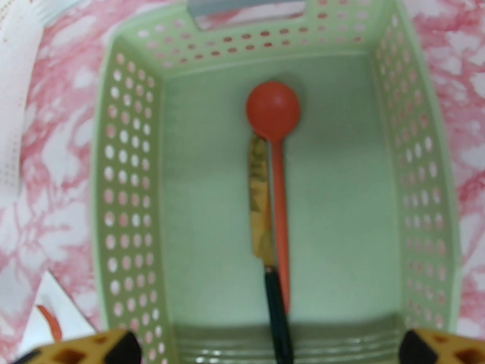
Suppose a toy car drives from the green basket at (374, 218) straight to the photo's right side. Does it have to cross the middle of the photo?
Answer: no
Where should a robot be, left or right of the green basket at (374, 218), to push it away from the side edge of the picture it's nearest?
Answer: right
